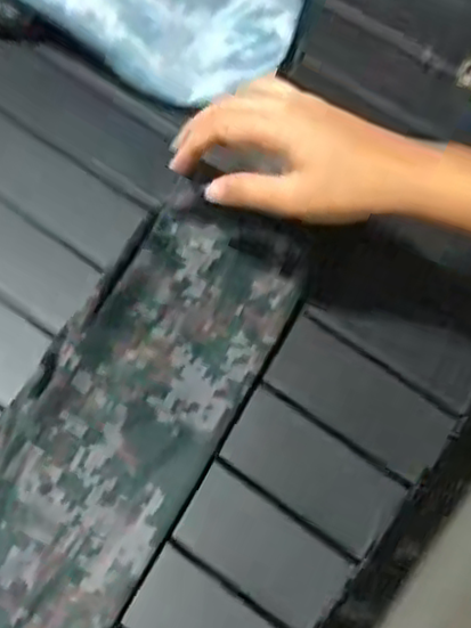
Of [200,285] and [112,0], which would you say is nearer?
[200,285]

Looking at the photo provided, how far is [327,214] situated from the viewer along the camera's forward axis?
42.9 cm

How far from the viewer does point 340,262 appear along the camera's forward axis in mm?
497

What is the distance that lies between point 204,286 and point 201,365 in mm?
54

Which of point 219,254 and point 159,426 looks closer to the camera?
point 159,426

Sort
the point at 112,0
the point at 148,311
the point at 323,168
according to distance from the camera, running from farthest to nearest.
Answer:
1. the point at 112,0
2. the point at 148,311
3. the point at 323,168

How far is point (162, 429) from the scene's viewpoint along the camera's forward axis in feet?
1.449

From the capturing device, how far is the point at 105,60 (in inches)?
22.42

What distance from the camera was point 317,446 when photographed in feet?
1.496

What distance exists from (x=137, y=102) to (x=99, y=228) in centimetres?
11.5

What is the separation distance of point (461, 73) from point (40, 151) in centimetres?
31.3

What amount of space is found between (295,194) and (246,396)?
0.119 m

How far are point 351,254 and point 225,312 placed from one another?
89 mm

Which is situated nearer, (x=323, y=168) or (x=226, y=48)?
(x=323, y=168)

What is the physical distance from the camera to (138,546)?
0.396 m

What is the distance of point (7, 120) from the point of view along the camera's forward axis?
0.560 meters

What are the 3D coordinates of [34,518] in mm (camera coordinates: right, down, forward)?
(-116, 118, 402)

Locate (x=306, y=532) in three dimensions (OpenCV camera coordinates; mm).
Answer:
(42, 131, 430)

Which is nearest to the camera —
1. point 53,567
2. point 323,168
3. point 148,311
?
point 53,567

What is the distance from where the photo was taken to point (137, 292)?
1.590 feet

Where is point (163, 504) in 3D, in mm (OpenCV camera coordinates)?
(-42, 111, 412)

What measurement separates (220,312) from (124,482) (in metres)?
0.130

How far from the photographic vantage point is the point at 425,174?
42.0cm
